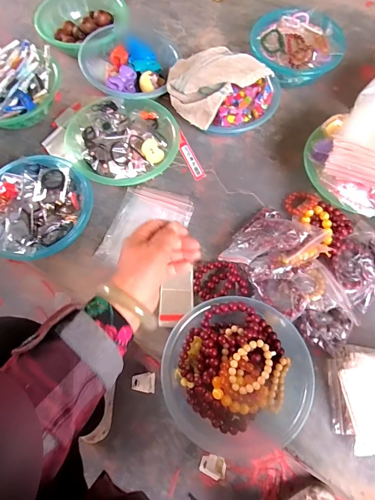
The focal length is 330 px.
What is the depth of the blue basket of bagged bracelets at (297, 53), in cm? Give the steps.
Endpoints: (250, 46), (346, 46)
Physical size ~ 24.2 cm
Size in the image = 346 - 250 = 96 px
Depth = focal length * physical size / size in the image = 330 * 24.2 / 96 = 83.2 cm
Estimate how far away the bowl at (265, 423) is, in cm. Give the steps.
Endpoints: (238, 296), (238, 464)
Physical size ~ 27.6 cm
Size in the image = 464 - 296 = 168 px
Depth = focal length * physical size / size in the image = 330 * 27.6 / 168 = 54.2 cm
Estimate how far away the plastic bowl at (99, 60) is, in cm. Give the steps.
Endpoints: (77, 57), (179, 57)
Physical size ~ 24.9 cm
Size in the image = 179 - 77 = 102 px
Depth = focal length * physical size / size in the image = 330 * 24.9 / 102 = 80.6 cm
